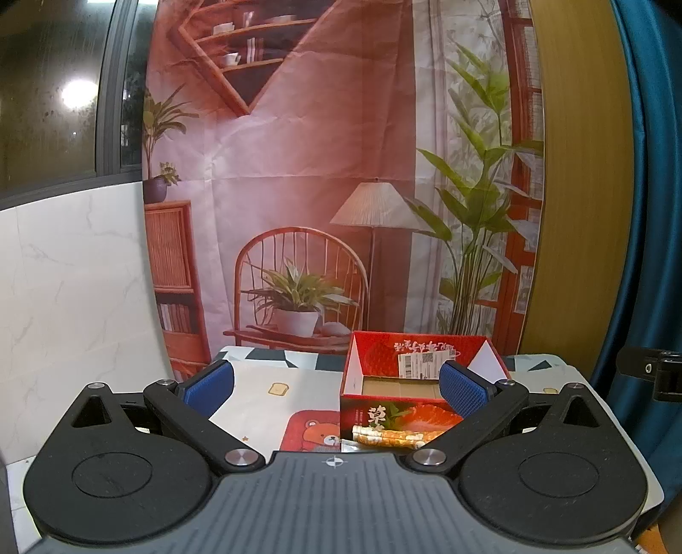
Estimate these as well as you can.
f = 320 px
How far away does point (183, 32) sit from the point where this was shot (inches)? Point (183, 32) sits 26.6 in from the camera.
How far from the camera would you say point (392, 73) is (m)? Looking through the camera, point (392, 73) is about 0.689 m away.
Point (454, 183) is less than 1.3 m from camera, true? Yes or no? yes
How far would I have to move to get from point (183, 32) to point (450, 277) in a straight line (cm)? A string stretched from point (183, 32) to point (450, 277) would measure 112.8 cm.
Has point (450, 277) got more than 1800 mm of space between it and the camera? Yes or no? no
